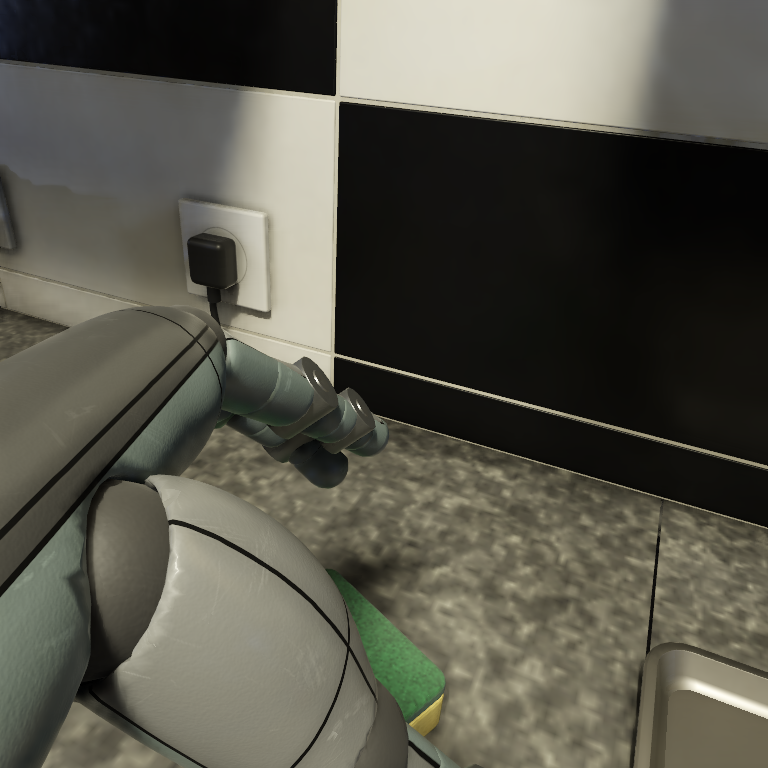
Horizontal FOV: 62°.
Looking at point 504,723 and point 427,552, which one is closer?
point 504,723

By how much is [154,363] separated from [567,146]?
0.357 metres

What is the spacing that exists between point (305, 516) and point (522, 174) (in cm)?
27.0

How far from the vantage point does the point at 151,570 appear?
0.082m

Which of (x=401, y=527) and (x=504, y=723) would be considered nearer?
(x=504, y=723)

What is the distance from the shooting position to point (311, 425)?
198 millimetres

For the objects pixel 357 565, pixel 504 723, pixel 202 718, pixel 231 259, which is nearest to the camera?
pixel 202 718

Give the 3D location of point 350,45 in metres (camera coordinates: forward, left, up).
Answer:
(0.425, 0.022, 0.225)

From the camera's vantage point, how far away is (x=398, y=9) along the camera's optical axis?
1.322 ft

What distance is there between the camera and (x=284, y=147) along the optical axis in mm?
477

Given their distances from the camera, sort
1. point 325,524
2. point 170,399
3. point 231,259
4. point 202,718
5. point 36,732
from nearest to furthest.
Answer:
point 36,732 < point 202,718 < point 170,399 < point 325,524 < point 231,259

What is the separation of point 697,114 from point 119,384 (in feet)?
1.231

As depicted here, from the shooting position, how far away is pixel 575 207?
411 millimetres

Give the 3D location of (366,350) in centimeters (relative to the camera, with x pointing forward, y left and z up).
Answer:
(52.7, 1.4, 2.8)

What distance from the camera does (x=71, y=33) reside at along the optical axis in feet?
1.672

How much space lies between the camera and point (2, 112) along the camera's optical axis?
0.576 metres

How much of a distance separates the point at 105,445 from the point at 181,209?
485mm

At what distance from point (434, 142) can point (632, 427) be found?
24.4cm

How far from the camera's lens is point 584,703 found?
0.329 metres

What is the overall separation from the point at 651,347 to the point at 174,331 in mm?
379

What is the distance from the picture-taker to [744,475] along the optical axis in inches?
17.43

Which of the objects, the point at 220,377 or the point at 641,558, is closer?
the point at 220,377

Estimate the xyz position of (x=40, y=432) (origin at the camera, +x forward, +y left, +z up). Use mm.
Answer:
(81, 44, -6)
